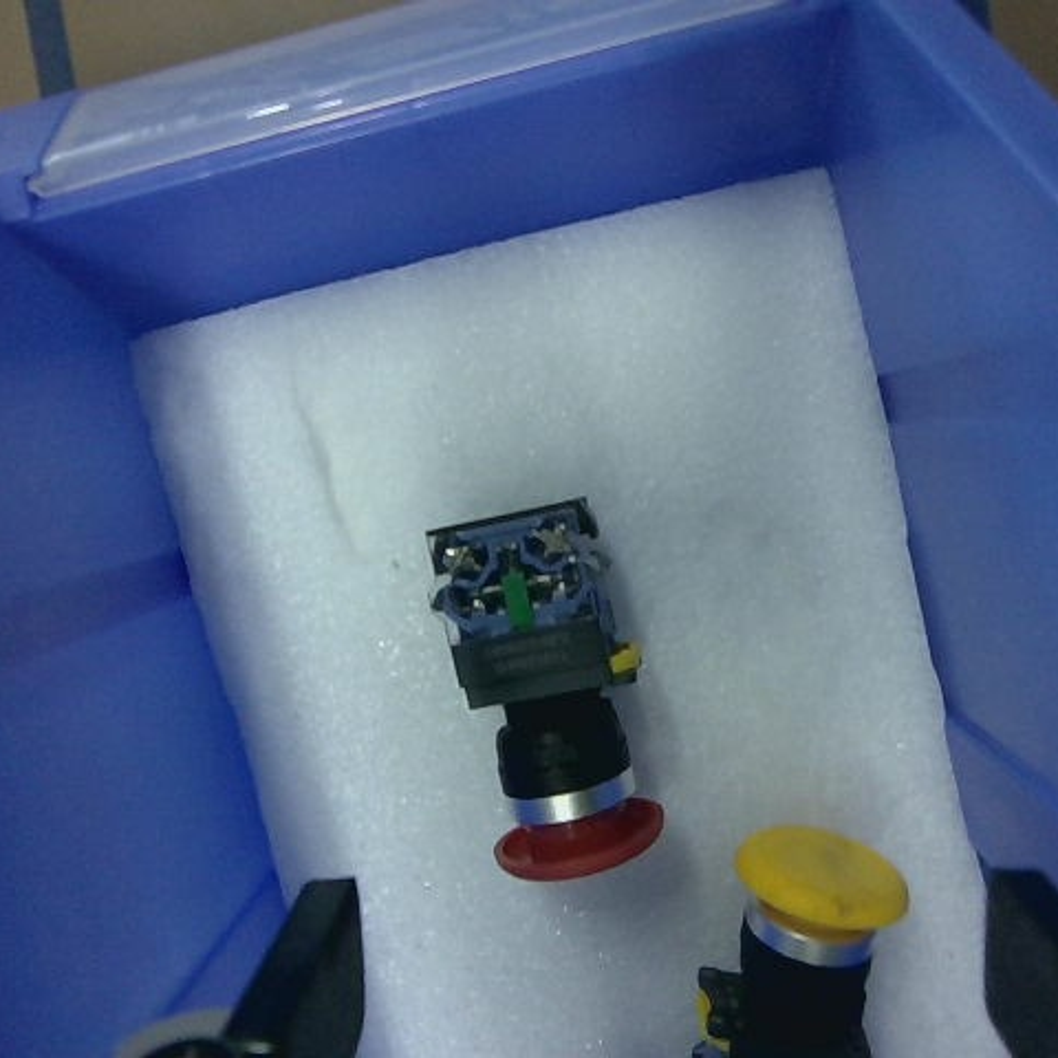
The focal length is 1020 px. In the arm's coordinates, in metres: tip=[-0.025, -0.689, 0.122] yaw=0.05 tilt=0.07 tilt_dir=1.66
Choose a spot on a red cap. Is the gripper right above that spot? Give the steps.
Red cap: at (596, 843)
Going straight down, the gripper lands at: (640, 752)
Gap right in the image ≈ -0.011 m
Gap up in the image ≈ -0.010 m
Image right, in the arm's axes = (cos(yaw), sin(yaw)) = (cos(0.05), sin(0.05)) = (0.999, 0.050)
Image up, in the arm's axes = (-sin(yaw), cos(yaw)) = (-0.050, 0.999)
Move = gap right × image right + gap up × image up = -0.011 × (0.999, 0.050) + (-0.010) × (-0.050, 0.999) = (-0.010, -0.011) m
Target = tip + move = (-0.025, -0.689) + (-0.010, -0.011) = (-0.035, -0.700) m
Length of the move = √((-0.010)² + (-0.011)²) = 0.015 m
Lined up (within 0.02 m)? 0.015 < 0.02, so yes
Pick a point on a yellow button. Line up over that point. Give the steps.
Yellow button: at (823, 880)
Going straight down, the gripper lands at: (640, 752)
Gap right in the image ≈ 0.038 m
Gap up in the image ≈ -0.022 m
Image right, in the arm's axes = (cos(yaw), sin(yaw)) = (cos(0.05), sin(0.05)) = (0.999, 0.050)
Image up, in the arm's axes = (-sin(yaw), cos(yaw)) = (-0.050, 0.999)
Move = gap right × image right + gap up × image up = 0.038 × (0.999, 0.050) + (-0.022) × (-0.050, 0.999) = (0.039, -0.020) m
Target = tip + move = (-0.025, -0.689) + (0.039, -0.020) = (0.014, -0.709) m
Length of the move = √(0.039² + (-0.020)²) = 0.044 m
Lined up already (within 0.02 m)? 0.044 ≥ 0.02, so no
